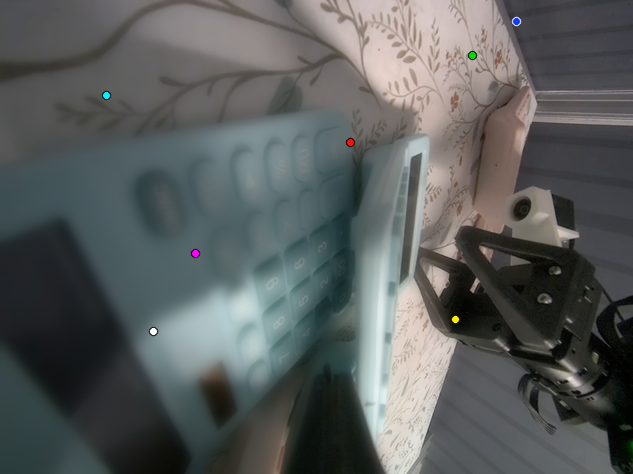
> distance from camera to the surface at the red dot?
I'd say 135 mm.
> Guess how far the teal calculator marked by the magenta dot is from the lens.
I'd estimate 86 mm.
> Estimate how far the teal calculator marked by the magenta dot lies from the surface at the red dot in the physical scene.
It comes to 90 mm.
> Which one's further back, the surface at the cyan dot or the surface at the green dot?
The surface at the green dot is the more distant one.
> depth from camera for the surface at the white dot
81 mm or so.
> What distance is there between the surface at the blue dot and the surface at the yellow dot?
That's roughly 330 mm.
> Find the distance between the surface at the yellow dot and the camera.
I'd say 232 mm.
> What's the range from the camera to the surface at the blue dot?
About 300 mm from the camera.
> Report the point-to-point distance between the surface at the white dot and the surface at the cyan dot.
66 mm
